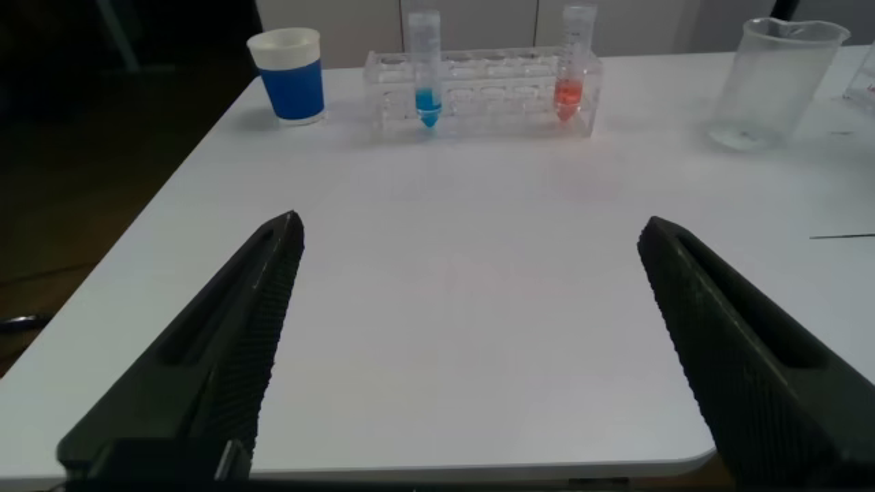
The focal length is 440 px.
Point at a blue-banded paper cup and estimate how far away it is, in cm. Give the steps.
Location: (283, 48)
Edges: (282, 29), (289, 122)
Apparent size = √((289 - 282)² + (122 - 29)²) = 93 px
Real size ≈ 10.4 cm
Distance from the camera = focal length × real size / apparent size = 440 × 10.4 / 93 = 49.2 cm
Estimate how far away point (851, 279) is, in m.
0.300
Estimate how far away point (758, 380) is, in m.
0.073
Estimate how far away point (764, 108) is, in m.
0.410
